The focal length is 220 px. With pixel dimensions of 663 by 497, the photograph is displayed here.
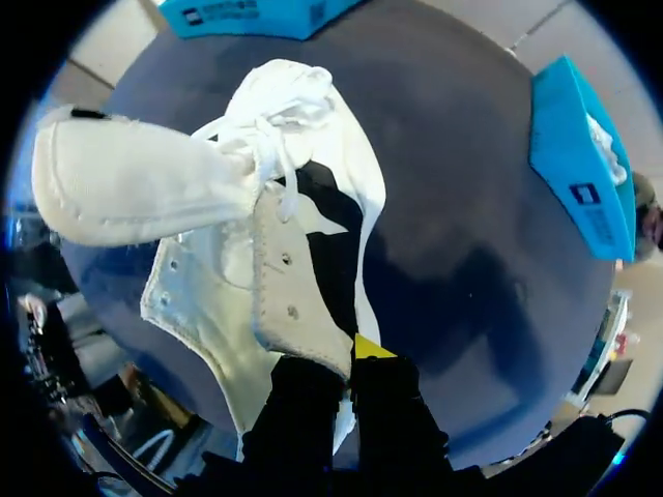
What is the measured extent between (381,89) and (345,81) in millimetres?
49

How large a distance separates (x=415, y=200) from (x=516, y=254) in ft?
0.592

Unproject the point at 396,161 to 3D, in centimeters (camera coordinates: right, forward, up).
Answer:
(5.8, 23.2, 10.9)

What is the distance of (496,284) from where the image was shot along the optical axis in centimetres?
25.0

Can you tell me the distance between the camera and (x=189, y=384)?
237 millimetres

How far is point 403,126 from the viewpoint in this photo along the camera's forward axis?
0.229 m

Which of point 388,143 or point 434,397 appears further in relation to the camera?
point 434,397

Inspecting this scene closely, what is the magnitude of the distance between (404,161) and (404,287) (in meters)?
0.147

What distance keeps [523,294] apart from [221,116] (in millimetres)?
514

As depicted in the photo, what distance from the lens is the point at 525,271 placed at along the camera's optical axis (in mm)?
252

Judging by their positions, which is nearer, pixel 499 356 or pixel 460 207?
pixel 460 207

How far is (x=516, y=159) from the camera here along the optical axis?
0.785 ft

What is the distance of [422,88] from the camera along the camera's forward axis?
0.225 m

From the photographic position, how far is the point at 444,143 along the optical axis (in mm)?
233

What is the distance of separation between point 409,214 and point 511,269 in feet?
0.592

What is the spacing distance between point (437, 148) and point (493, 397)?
0.426 metres

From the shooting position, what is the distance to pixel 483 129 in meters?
0.234

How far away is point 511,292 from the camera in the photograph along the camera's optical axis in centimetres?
25.3

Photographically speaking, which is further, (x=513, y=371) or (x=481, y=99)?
(x=513, y=371)

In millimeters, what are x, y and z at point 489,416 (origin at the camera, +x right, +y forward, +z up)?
(286, 272, -324)

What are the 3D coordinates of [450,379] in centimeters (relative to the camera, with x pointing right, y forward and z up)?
(15.3, 25.7, -18.4)
